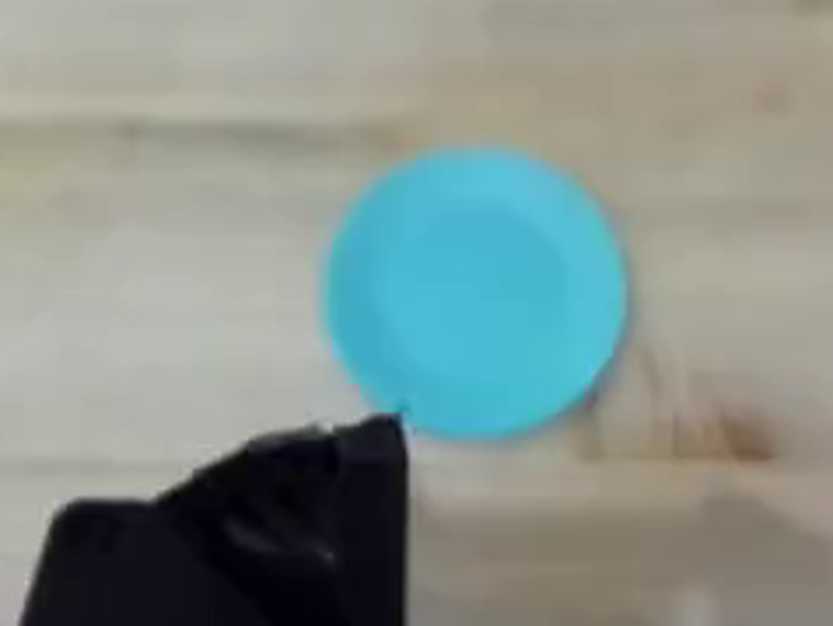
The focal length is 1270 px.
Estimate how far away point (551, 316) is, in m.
0.484
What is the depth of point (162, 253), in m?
0.499
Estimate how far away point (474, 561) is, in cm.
47.1
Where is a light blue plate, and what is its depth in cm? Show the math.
Position in the image: (474, 278)
Edge pixels: (327, 293), (624, 293)
Size in pixels = 624 − 327 = 297 px
True size ≈ 11.3 cm
Distance = focal length × true size ÷ size in pixels = 1270 × 11.3 ÷ 297 = 48.3 cm
